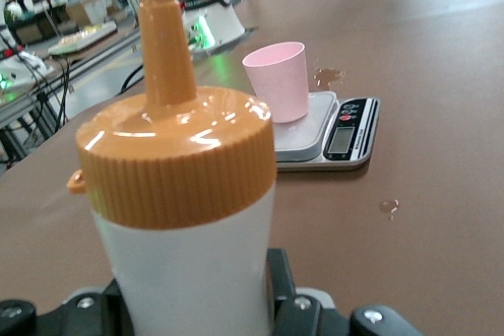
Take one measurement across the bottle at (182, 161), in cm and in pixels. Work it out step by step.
Physical size ≈ 4.5 cm
Endpoints: (80, 161), (274, 161)
Apparent size = 274 - 80 = 194 px
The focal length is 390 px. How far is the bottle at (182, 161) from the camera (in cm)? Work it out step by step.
Depth = focal length * physical size / apparent size = 390 * 4.5 / 194 = 9.0 cm
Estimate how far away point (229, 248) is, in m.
0.09
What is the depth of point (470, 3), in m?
0.76
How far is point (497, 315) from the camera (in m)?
0.25
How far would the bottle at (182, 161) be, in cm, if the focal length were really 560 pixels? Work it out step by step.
Depth = focal length * physical size / apparent size = 560 * 4.5 / 194 = 13.0 cm
